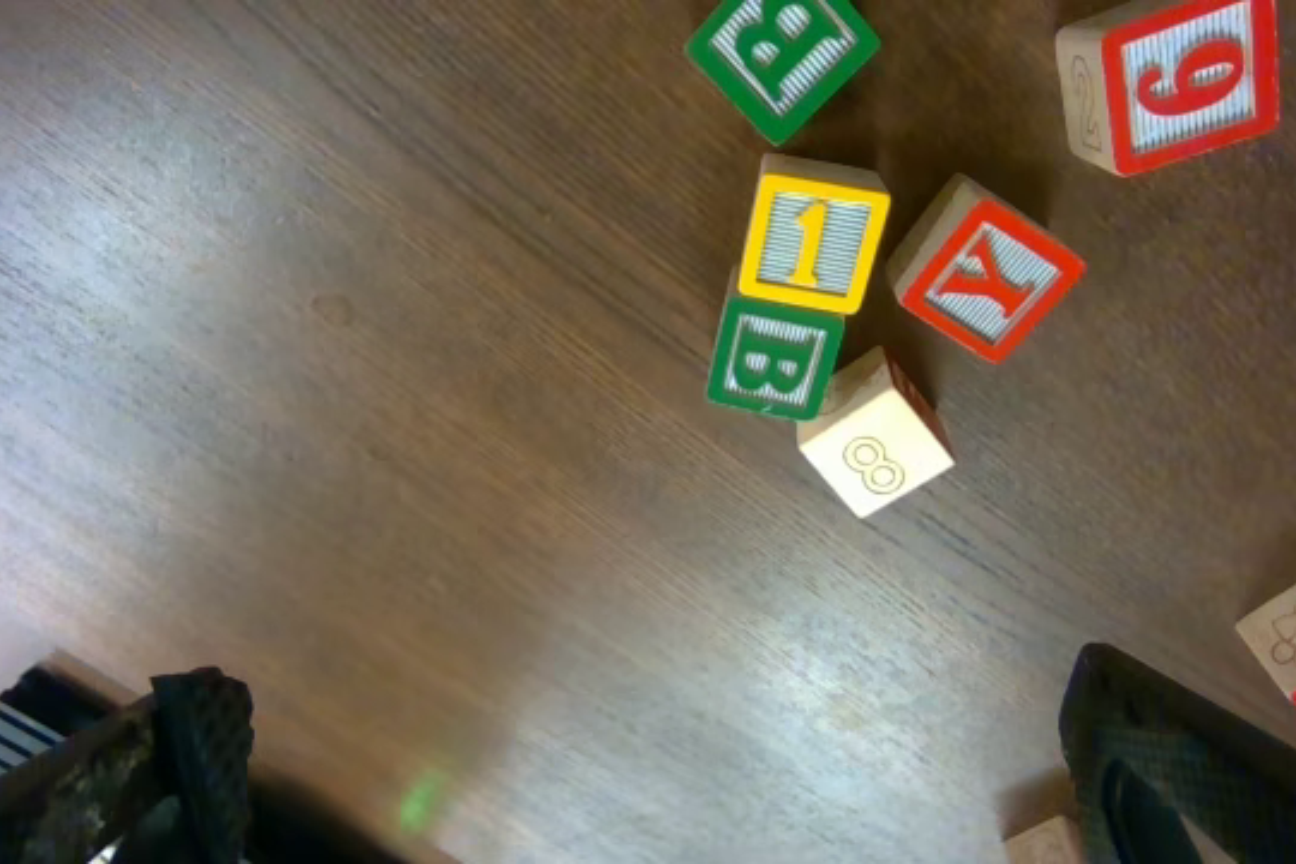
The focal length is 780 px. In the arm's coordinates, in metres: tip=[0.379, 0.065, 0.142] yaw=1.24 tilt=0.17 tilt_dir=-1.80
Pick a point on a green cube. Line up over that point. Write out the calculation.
Green cube: pixel (778, 339)
Where the gripper would land: (707, 351)
Offset right in the image: about 0.017 m
Offset up in the image: about 0.005 m
Image right, in the arm's axes = (cos(yaw), sin(yaw)) = (cos(1.24), sin(1.24)) = (0.325, 0.946)
Image up, in the arm's axes = (-sin(yaw), cos(yaw)) = (-0.946, 0.325)
Move = offset right * image right + offset up * image up = 0.017 * (0.325, 0.946) + 0.005 * (-0.946, 0.325) = (0.001, 0.018) m
Target = tip + move = (0.379, 0.065) + (0.001, 0.018) = (0.380, 0.083) m
Length of the move = sqrt(0.001^2 + 0.018^2) = 0.018 m
Already lined up (within 0.02 m)? 0.018 < 0.02, so yes
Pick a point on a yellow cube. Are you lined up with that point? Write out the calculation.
Yellow cube: pixel (819, 202)
Where the gripper would land: (707, 351)
Offset right in the image: about 0.024 m
Offset up in the image: about 0.039 m
Image right, in the arm's axes = (cos(yaw), sin(yaw)) = (cos(1.24), sin(1.24)) = (0.325, 0.946)
Image up, in the arm's axes = (-sin(yaw), cos(yaw)) = (-0.946, 0.325)
Move = offset right * image right + offset up * image up = 0.024 * (0.325, 0.946) + 0.039 * (-0.946, 0.325) = (-0.029, 0.035) m
Target = tip + move = (0.379, 0.065) + (-0.029, 0.035) = (0.350, 0.100) m
Length of the move = sqrt((-0.029)^2 + 0.035^2) = 0.045 m
Lined up (within 0.02 m)? 0.045 >= 0.02, so no
